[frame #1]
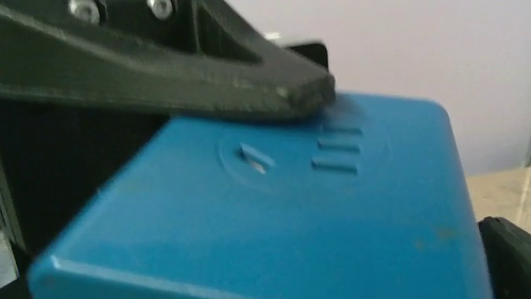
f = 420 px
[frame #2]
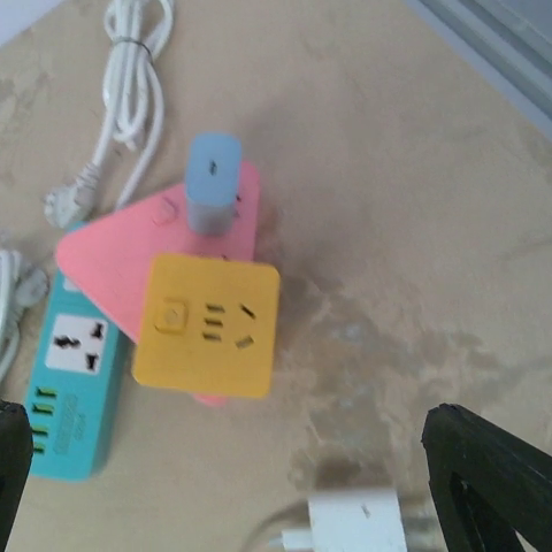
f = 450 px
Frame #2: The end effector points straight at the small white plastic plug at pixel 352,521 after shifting 6 centimetres right and 12 centimetres down.
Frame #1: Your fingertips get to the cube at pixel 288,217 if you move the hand 0 centimetres left, 3 centimetres up and 3 centimetres back.
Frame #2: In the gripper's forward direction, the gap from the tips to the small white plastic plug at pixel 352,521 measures 7 centimetres.
